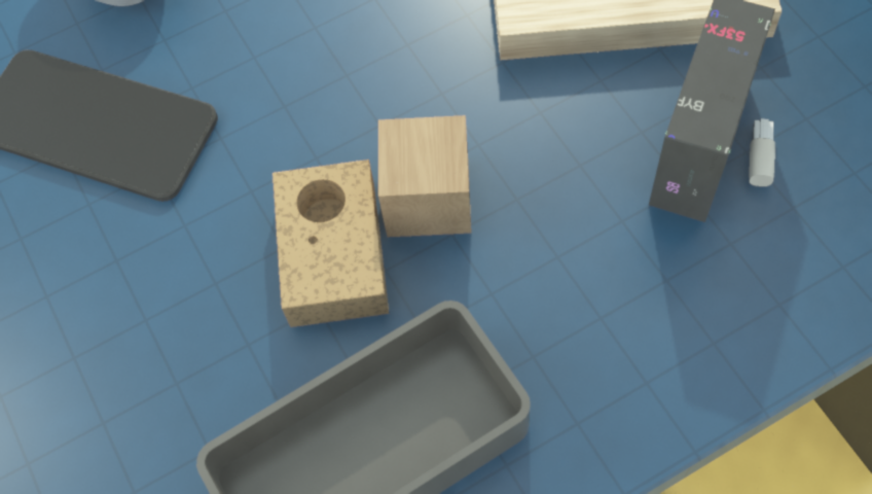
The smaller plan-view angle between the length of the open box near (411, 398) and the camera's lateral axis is 32°.
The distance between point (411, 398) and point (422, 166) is 13.6 cm.
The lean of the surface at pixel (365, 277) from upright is 90°.
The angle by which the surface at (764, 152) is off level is 1°.
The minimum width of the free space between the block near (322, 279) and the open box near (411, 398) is 2.6 cm.
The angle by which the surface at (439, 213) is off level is 90°.
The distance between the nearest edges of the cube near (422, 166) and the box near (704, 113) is 11.1 cm.
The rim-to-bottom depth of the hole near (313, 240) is 0.3 cm.
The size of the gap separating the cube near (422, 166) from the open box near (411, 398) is 6.2 cm.
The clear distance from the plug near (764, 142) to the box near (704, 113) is 1.0 cm.
